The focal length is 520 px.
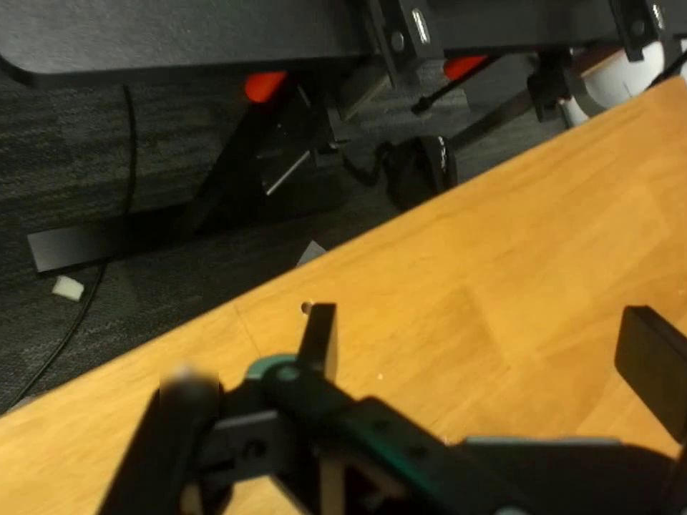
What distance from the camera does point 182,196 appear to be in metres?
1.035

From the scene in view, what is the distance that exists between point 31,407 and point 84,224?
27.99 inches

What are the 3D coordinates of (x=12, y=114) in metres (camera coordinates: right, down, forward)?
(-0.573, -0.250, 0.954)

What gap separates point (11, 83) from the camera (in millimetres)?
968

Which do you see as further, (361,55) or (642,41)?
(642,41)

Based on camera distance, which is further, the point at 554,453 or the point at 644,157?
the point at 644,157

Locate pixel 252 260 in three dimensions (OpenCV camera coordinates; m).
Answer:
(-0.178, 0.006, 1.046)

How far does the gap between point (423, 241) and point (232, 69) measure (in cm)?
17.9

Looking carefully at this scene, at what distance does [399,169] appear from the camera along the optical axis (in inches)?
47.44

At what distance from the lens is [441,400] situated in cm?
36.3

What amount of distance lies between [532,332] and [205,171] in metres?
0.812

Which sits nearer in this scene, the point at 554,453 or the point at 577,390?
the point at 554,453

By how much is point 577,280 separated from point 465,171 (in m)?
0.949

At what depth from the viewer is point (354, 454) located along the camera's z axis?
0.087 m

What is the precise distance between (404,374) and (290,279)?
4.03 inches

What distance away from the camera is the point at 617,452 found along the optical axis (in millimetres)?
91

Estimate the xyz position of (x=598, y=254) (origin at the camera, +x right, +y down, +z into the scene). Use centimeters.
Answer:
(23.2, -0.3, 46.4)

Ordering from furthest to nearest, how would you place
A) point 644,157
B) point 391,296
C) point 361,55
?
point 644,157
point 391,296
point 361,55

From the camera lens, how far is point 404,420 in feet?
0.302

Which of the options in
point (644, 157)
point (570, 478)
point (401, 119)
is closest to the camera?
point (570, 478)

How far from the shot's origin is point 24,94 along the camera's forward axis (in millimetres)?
971

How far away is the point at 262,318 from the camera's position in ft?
1.049

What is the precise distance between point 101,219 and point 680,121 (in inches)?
35.25
